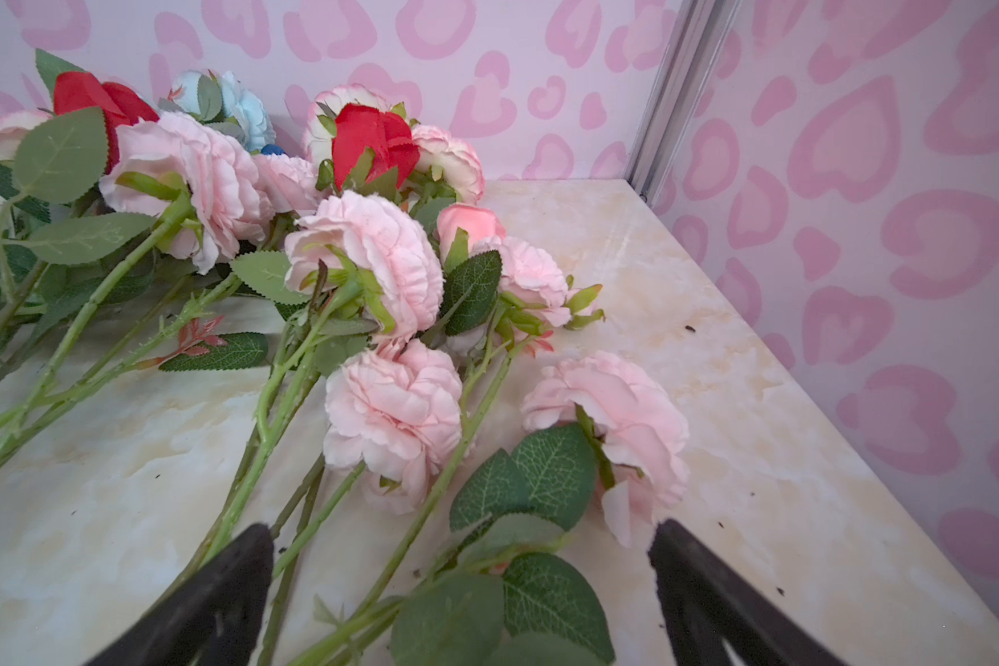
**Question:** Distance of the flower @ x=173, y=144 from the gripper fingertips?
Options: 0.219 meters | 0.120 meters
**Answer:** 0.219 meters

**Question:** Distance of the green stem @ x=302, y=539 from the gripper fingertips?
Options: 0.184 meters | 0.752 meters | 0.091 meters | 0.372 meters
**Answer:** 0.091 meters

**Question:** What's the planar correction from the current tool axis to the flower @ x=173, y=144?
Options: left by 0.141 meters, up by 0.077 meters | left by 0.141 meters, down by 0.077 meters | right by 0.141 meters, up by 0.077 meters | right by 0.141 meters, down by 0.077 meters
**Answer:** left by 0.141 meters, up by 0.077 meters

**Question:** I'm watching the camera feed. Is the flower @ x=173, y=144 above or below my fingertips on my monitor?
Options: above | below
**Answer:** above

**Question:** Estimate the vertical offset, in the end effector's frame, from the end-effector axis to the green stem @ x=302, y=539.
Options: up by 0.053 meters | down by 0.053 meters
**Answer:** down by 0.053 meters

